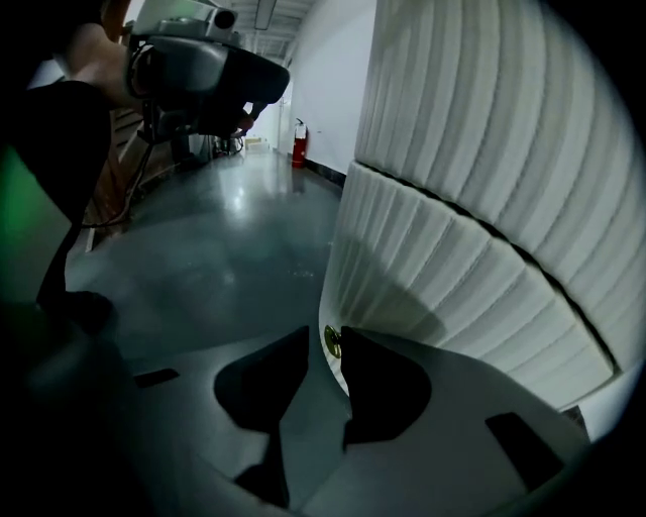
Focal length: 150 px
From this vantage point, how far off is the surface at (346, 137)?
A: 0.86 m B: 1.47 m
Answer: A
What is the depth value of the surface at (318, 147)?
A: 1.26 m B: 2.25 m
Answer: A
Report the depth value at the surface at (308, 165).
A: 3.39 m B: 1.55 m C: 5.00 m D: 2.29 m
Answer: B
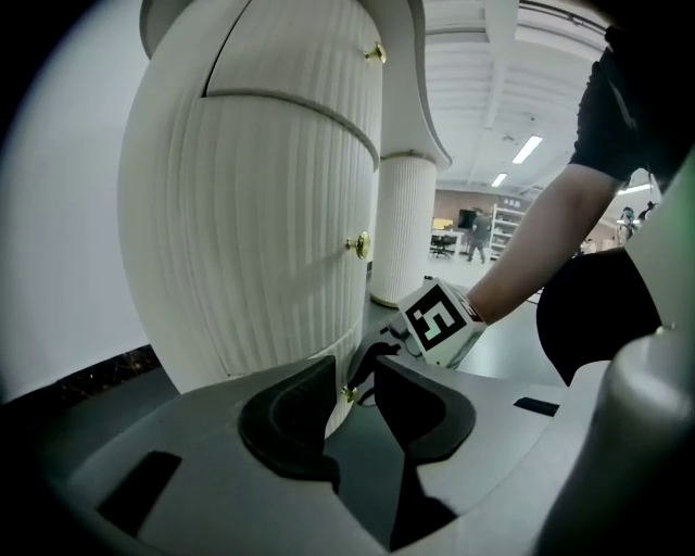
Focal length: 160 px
From this vantage point, how far off is the surface at (242, 144)?
A: 0.04 m B: 0.08 m
Answer: B
What is the depth value of the surface at (328, 190)?
A: 0.13 m B: 0.49 m C: 0.25 m D: 0.95 m
Answer: A
Report the depth value at the surface at (236, 300).
A: 0.11 m B: 0.21 m
Answer: A
